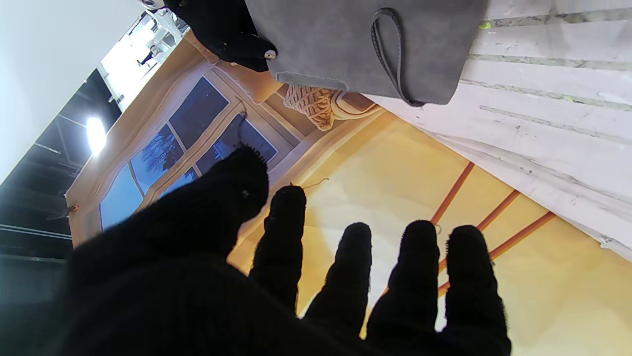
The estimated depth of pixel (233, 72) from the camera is 36.2in.
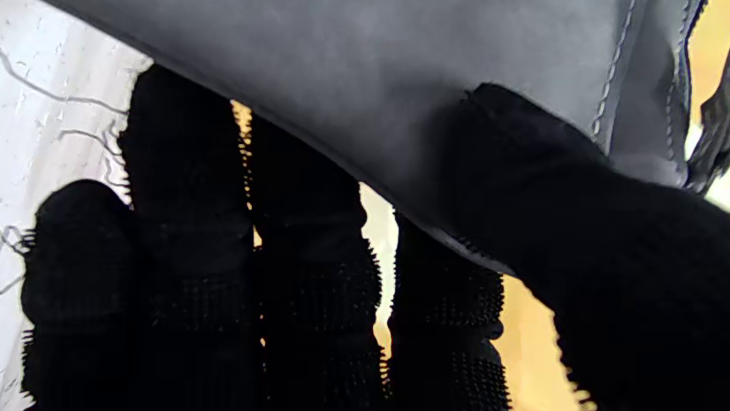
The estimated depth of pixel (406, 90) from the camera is 4.0in.
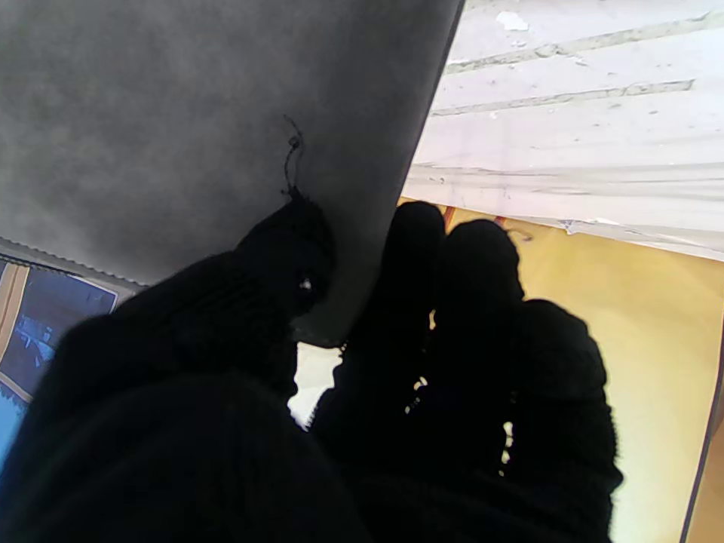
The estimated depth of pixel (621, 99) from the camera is 9.7in.
